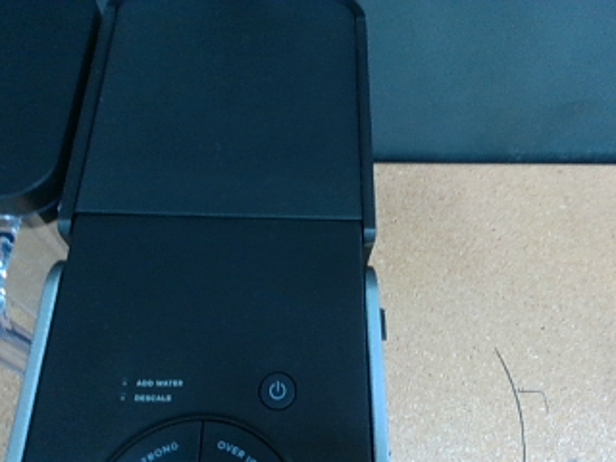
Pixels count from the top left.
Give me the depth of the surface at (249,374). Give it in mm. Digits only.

199

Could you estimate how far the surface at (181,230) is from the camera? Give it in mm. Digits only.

223

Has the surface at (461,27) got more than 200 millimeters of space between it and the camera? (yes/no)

Yes.

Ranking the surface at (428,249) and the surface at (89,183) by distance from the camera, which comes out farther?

surface at (428,249)

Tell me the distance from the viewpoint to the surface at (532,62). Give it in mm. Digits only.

531

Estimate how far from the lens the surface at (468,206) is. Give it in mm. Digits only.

592

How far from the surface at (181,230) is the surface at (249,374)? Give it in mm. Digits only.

61

